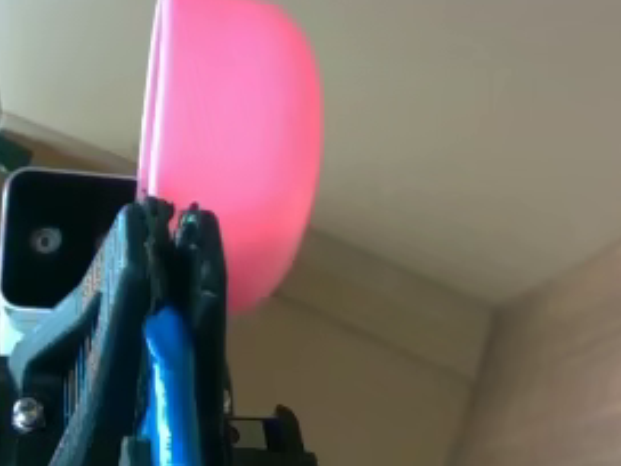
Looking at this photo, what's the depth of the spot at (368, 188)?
911 mm
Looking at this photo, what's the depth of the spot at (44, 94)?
958 mm
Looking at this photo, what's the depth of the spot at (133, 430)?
106 mm
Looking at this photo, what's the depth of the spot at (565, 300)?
897 mm
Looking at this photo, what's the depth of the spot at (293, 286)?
1042 mm
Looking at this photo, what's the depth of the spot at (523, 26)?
620 mm
